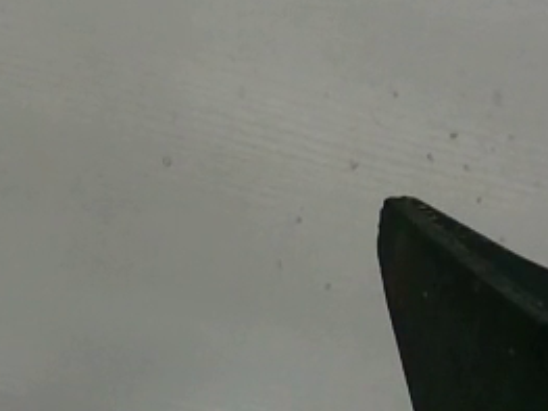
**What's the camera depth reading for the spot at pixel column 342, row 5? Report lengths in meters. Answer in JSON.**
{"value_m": 0.393}

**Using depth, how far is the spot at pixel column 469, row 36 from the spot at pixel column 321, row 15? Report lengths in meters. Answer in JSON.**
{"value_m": 0.074}

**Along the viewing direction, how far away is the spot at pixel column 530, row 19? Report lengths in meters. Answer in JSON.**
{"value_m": 0.415}

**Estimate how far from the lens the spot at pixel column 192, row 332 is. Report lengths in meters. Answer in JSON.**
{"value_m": 0.367}

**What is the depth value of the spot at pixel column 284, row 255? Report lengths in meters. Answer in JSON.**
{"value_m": 0.378}

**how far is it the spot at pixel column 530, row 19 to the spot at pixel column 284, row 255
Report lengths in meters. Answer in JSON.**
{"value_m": 0.171}

